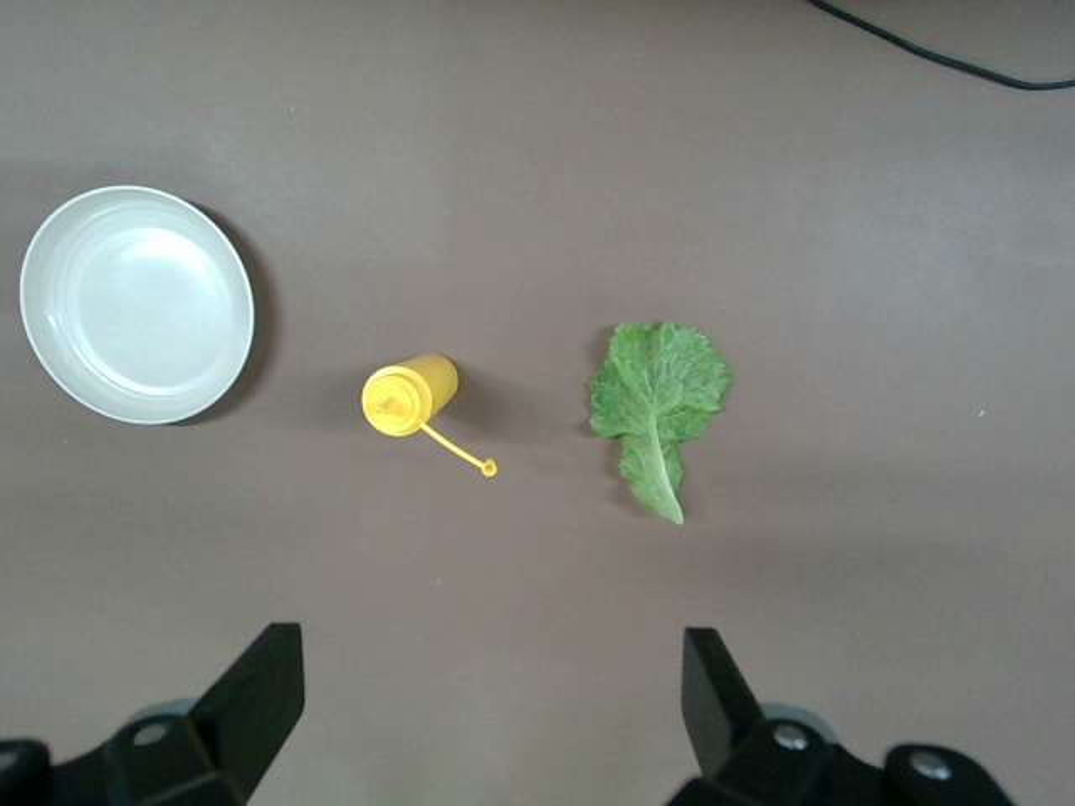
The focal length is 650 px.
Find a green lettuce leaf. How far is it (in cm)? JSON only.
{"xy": [662, 378], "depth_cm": 55.4}
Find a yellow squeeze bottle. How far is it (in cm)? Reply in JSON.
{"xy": [405, 393], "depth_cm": 42.4}
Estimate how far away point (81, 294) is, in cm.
55.9
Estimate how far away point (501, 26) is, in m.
0.53
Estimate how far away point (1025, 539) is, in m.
0.59
